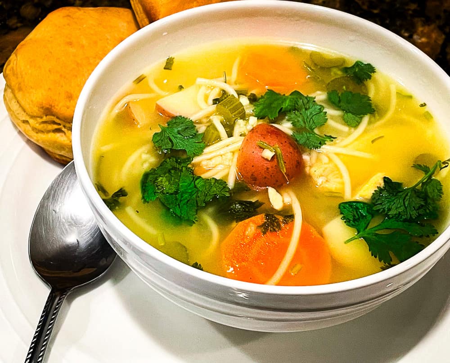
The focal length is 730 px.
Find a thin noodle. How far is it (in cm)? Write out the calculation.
Location: (291, 243)
Opposite edges: (275, 284), (294, 193)
Span in the image = sqrt((294 - 275)^2 + (284 - 193)^2) = 93 px
True span: about 3.6 cm
Depth = focal length * true span / span in the image = 730 * 3.6 / 93 = 28.3 cm
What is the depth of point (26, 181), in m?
0.35
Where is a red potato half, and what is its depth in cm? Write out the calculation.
Location: (263, 166)
Opposite edges: (241, 179), (292, 138)
Span in the image = sqrt((292 - 241)^2 + (179 - 138)^2) = 65 px
True span: about 2.7 cm
Depth = focal length * true span / span in the image = 730 * 2.7 / 65 = 30.3 cm
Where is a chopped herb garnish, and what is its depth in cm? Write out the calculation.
Location: (181, 187)
Opposite edges: (141, 179), (228, 195)
Span in the image = sqrt((228 - 141)^2 + (195 - 179)^2) = 88 px
True span: about 3.6 cm
Depth = focal length * true span / span in the image = 730 * 3.6 / 88 = 29.9 cm
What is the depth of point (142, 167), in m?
0.31
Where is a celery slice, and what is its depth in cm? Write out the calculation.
Location: (230, 112)
Opposite edges: (229, 94), (231, 136)
Span in the image = sqrt((231 - 229)^2 + (136 - 94)^2) = 42 px
True span: about 1.9 cm
Depth = focal length * true span / span in the image = 730 * 1.9 / 42 = 33.0 cm
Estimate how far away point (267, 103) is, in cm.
32.8
